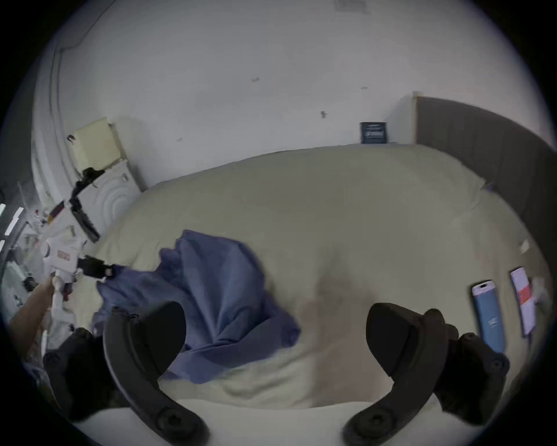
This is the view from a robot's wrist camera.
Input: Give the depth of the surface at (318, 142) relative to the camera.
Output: 36.0 in
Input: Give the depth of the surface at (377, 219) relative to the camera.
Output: 11.8 in
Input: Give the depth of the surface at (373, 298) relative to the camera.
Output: 7.6 in
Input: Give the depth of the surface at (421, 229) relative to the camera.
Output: 9.7 in
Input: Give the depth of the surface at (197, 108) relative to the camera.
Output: 32.0 in
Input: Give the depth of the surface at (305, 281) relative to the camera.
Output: 9.5 in
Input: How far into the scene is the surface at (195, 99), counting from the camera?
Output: 30.5 in
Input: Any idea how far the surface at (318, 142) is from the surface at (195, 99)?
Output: 33.5 in
